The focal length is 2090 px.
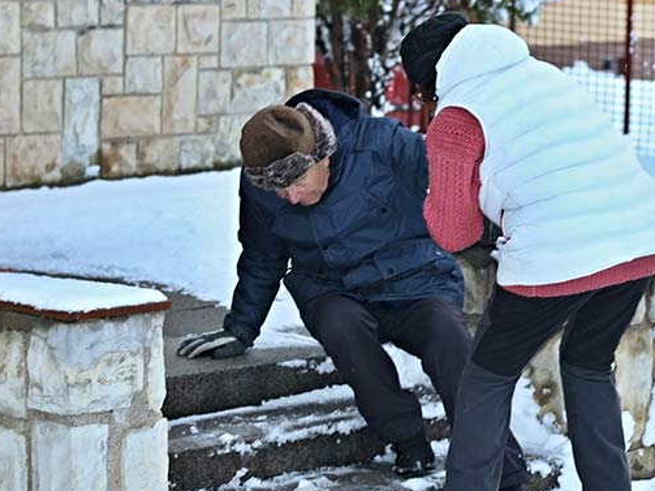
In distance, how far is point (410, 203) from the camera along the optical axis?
598cm

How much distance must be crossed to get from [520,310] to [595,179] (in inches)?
15.5

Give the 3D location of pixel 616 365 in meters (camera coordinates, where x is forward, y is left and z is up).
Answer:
(6.53, -0.91, -0.38)

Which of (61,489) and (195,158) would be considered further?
(195,158)

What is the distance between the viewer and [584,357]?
5.61 m

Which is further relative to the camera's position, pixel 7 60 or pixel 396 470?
pixel 7 60

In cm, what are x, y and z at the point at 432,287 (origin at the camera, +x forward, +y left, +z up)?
(599, -30, -12)

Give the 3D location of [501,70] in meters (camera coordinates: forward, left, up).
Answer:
(5.29, -0.44, 0.44)

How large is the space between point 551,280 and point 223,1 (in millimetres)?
4867

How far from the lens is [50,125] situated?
30.5 feet

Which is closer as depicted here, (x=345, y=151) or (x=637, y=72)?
(x=345, y=151)

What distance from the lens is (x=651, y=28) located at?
2037cm

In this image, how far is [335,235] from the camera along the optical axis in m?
5.88

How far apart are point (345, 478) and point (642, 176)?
1.26 m

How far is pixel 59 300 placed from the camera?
16.2 feet

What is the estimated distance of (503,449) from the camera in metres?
5.51

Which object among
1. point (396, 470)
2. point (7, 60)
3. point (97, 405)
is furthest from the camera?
point (7, 60)

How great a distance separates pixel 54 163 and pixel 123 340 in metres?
4.45

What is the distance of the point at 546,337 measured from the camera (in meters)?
5.44

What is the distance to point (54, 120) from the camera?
930 cm

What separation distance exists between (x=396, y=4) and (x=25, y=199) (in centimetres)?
304

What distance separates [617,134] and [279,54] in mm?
4796

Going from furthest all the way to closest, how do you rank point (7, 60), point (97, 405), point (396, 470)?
point (7, 60) → point (396, 470) → point (97, 405)
